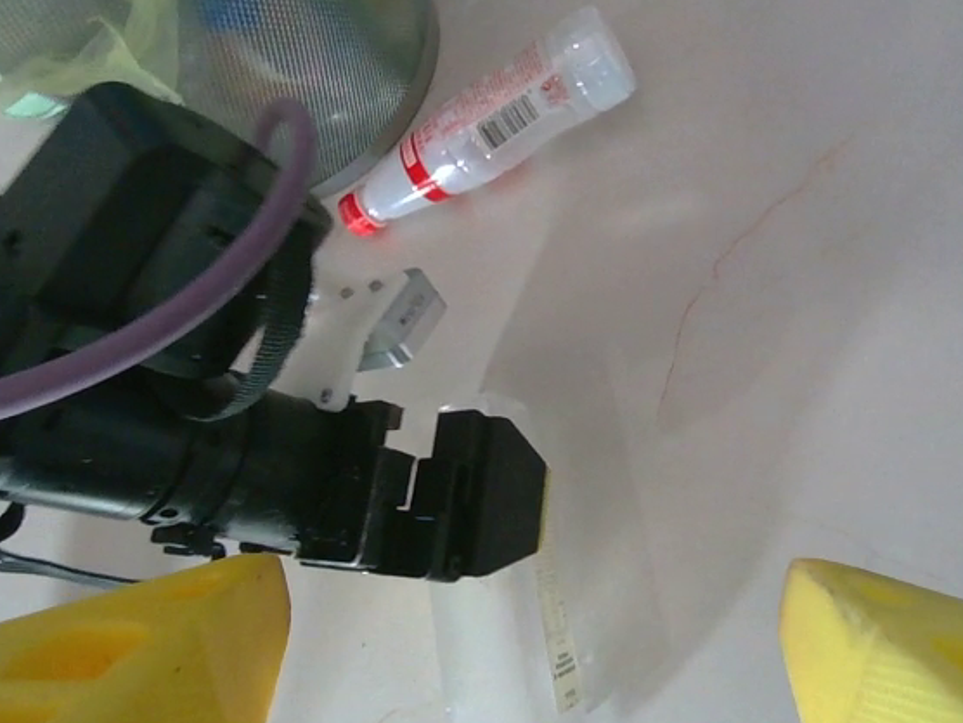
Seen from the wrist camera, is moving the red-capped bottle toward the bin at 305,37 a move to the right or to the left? Left.
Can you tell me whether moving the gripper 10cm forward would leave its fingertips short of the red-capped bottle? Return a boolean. True
